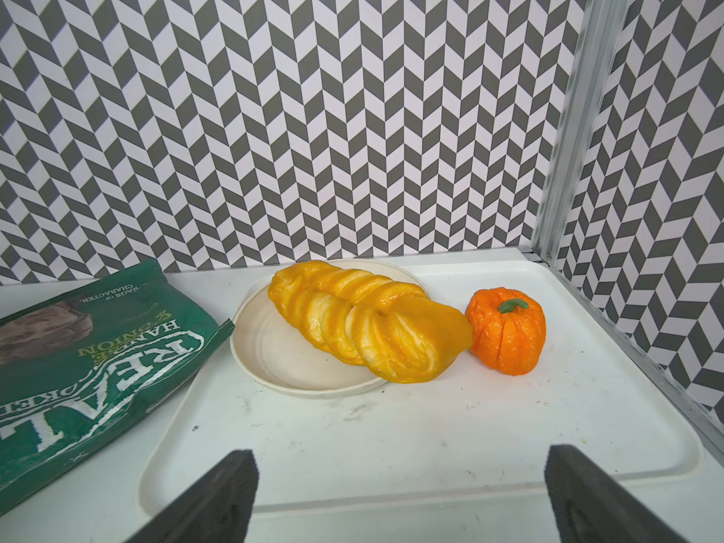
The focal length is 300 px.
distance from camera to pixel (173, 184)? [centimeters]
About 41.2 centimeters.
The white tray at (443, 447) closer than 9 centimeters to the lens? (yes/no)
no
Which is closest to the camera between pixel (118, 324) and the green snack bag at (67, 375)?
It's the green snack bag at (67, 375).
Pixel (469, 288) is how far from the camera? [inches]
Somewhere near 14.7 inches.
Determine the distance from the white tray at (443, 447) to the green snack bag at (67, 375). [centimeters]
Close to 30.9 centimeters.
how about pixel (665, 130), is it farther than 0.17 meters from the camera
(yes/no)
yes
